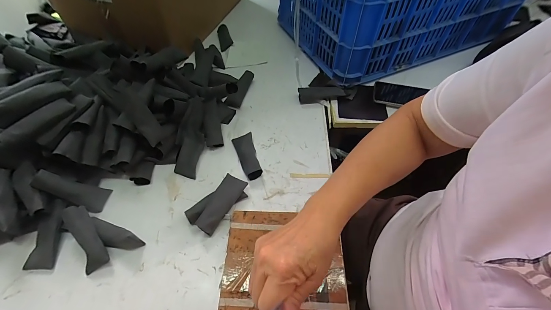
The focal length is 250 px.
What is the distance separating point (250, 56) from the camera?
0.692 metres

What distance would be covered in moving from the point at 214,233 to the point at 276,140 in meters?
0.222

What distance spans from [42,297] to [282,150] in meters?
0.440

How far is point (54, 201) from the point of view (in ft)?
1.319

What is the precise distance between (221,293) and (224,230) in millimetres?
95

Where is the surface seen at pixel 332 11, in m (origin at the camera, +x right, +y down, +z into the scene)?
(0.120, -0.300, 0.516)

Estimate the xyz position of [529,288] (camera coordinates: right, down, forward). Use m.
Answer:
(0.181, 0.096, 0.176)

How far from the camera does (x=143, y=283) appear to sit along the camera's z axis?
36.9 cm

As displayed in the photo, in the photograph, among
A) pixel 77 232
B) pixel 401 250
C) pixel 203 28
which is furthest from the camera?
pixel 203 28

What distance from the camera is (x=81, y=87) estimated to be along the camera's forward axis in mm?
438

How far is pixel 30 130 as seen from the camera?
1.284 feet

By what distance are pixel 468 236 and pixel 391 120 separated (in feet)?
0.524

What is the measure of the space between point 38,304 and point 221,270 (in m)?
0.264

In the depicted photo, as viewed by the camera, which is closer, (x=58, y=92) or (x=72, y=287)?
(x=72, y=287)

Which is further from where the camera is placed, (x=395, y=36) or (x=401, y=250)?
(x=395, y=36)

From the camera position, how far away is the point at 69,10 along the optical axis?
2.036 ft

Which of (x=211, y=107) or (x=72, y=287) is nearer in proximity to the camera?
(x=72, y=287)

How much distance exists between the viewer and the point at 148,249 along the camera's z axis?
39.7cm

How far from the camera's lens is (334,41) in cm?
54.6

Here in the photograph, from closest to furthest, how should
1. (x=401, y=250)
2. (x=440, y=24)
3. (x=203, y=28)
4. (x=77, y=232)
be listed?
(x=401, y=250) < (x=77, y=232) < (x=440, y=24) < (x=203, y=28)

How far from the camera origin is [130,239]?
388mm

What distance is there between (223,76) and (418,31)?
18.11 inches

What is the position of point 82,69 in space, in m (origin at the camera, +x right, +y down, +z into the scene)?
(-0.398, -0.175, 0.508)
